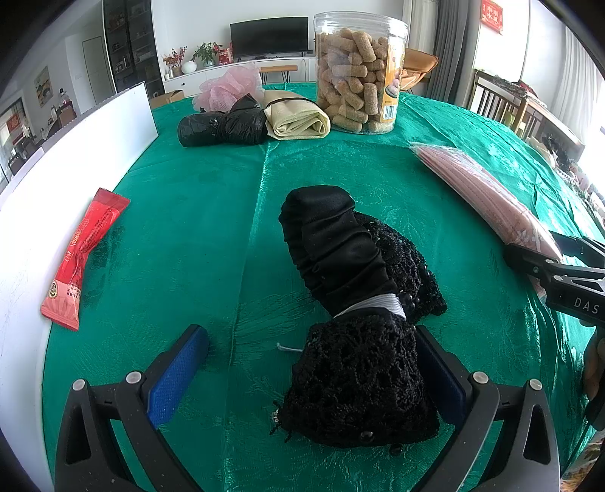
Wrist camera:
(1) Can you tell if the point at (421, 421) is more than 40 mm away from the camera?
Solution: yes
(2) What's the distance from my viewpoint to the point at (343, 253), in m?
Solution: 0.090 m or so.
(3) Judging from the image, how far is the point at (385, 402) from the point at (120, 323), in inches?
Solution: My estimate is 5.8 in.
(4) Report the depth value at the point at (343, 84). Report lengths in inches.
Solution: Maybe 7.7 in.
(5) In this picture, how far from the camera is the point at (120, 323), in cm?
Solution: Looks like 10.6 cm.
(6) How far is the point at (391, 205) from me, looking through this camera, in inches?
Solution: I'd say 6.4 in.
